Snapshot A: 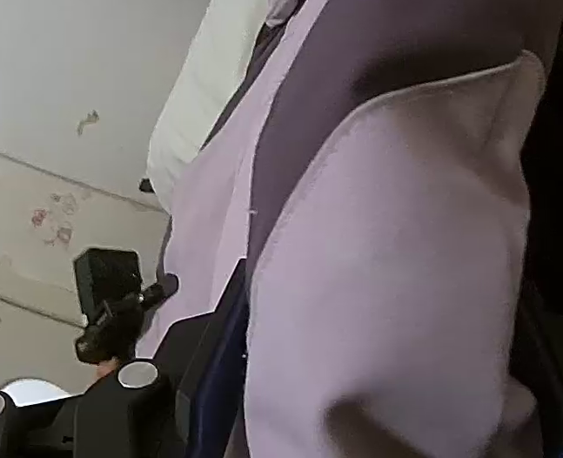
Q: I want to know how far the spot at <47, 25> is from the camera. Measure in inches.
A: 46.1in
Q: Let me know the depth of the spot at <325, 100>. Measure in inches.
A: 3.8in
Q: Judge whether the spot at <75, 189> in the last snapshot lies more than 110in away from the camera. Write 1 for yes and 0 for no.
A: 0
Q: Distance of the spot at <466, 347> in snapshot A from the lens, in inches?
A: 3.0in
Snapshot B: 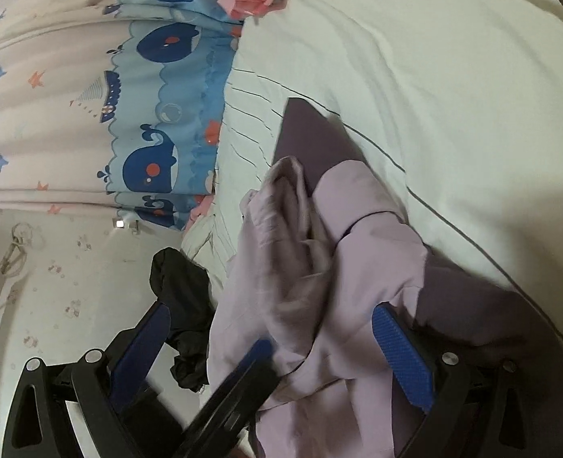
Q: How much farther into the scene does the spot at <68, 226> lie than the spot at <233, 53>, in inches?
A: 14.7in
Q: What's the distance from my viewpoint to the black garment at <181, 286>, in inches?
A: 33.6in
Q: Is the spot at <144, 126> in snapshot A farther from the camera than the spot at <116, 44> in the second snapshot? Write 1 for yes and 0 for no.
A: 1
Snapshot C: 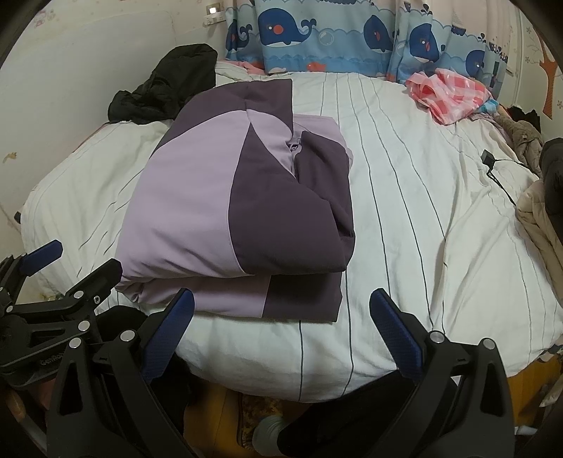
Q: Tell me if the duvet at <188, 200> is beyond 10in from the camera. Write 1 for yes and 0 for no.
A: 0
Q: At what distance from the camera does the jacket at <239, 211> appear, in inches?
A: 6.4in
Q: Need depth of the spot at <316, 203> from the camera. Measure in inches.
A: 6.8in
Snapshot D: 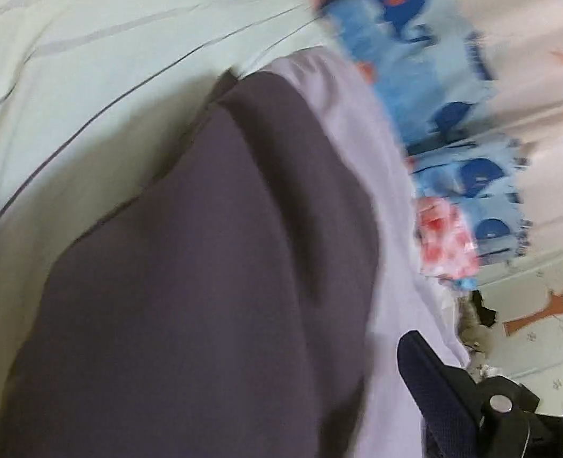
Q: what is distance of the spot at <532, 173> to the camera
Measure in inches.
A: 43.6in
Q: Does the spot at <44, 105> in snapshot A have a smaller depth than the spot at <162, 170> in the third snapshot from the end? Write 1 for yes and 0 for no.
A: 0
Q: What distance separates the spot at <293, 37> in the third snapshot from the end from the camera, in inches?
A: 12.9in
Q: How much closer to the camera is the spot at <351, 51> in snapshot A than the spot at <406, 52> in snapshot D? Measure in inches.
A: 34.5in
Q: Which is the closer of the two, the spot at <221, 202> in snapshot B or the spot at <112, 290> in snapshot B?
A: The spot at <221, 202> in snapshot B
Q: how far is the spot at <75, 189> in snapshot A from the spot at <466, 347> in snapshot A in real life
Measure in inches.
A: 48.4in
